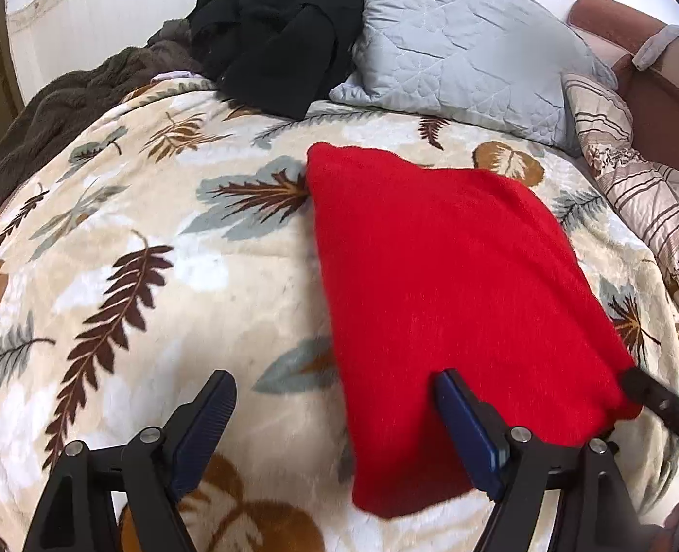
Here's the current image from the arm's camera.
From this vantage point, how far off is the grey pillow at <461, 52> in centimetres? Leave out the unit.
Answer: 36.0
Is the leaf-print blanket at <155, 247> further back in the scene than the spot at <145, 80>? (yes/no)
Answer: No.
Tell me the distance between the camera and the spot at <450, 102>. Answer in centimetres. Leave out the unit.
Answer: 39.8
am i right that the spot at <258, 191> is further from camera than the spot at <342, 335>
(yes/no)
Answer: Yes.
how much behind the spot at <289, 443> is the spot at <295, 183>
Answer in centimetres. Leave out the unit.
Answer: 14.8
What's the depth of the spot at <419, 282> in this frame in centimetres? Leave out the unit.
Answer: 13.4
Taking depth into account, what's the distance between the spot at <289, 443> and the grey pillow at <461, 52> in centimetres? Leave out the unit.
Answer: 55.8
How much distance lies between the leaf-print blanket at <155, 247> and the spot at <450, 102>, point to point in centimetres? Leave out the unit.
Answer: 45.6
